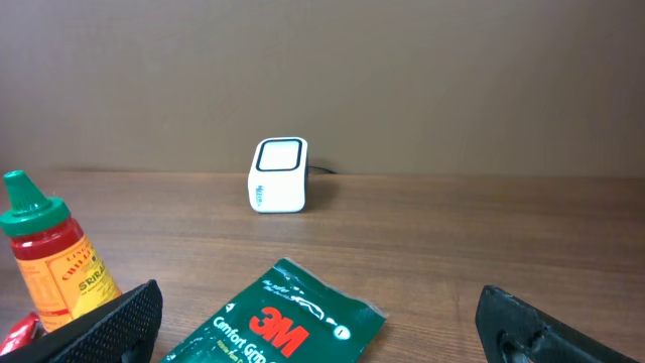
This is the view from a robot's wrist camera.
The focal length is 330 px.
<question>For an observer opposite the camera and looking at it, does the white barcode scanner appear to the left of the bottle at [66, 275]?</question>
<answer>yes</answer>
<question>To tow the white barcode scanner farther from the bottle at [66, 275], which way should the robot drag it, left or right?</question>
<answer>right</answer>
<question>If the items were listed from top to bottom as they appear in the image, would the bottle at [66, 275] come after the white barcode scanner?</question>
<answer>yes</answer>
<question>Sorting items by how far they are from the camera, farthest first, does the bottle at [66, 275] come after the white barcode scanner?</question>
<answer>yes</answer>
